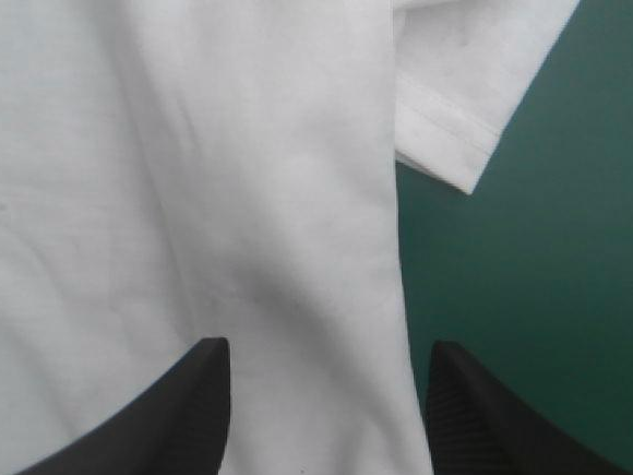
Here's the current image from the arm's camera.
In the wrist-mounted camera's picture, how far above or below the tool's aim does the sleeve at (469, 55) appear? The up/down offset of the sleeve from the tool axis, in the tool frame, is 6.7 cm up.
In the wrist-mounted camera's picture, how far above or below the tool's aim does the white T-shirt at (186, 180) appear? The up/down offset of the white T-shirt at (186, 180) from the tool axis, in the tool frame, is 3.2 cm up.
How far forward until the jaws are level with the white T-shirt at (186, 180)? Measured along the approach axis, the fingertips are short of the white T-shirt at (186, 180) by 5.2 cm.
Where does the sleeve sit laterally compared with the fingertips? Measured left/right from the fingertips, the sleeve sits 4.2 cm right.
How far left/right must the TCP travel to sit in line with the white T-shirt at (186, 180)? Measured sideways from the fingers, the position of the white T-shirt at (186, 180) is 4.2 cm left.
